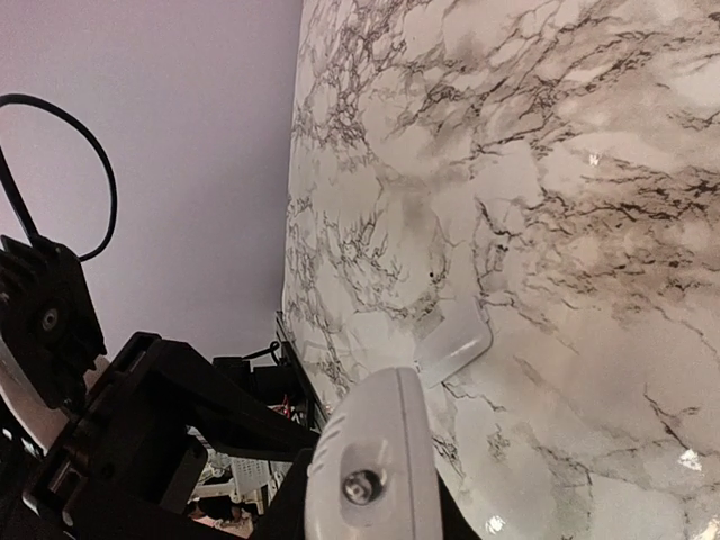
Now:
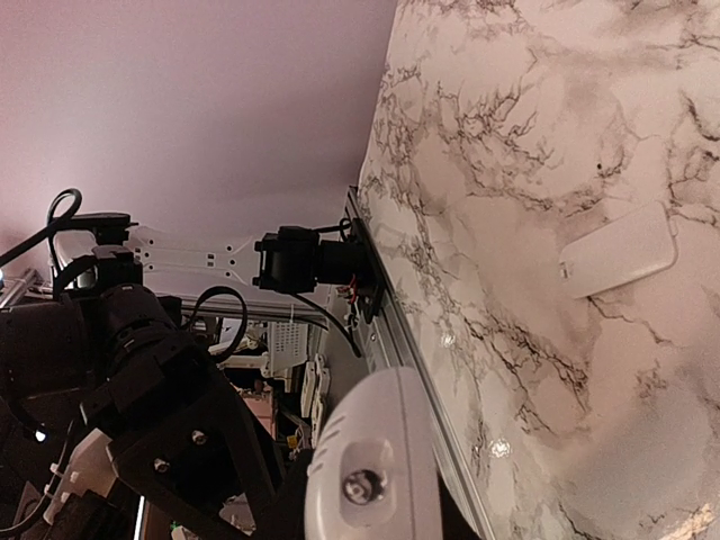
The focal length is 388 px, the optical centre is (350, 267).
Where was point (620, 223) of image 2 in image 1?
[451, 318]
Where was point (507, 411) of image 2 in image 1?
hidden
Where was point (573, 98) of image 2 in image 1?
[408, 218]
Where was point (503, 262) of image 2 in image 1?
[385, 366]
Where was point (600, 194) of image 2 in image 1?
[435, 297]
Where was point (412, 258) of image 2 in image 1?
[328, 372]
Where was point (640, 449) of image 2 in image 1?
[506, 498]
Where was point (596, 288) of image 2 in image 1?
[445, 374]
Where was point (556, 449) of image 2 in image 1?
hidden
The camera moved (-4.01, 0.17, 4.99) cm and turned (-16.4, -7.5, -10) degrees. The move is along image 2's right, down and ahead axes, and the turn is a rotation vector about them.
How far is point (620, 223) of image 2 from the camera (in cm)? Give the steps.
In image 1: (451, 318)
Lens distortion: too large to triangulate
Depth ≈ 13.8 cm
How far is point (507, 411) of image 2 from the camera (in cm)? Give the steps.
In image 1: hidden, so can't triangulate
Depth ≈ 20.8 cm
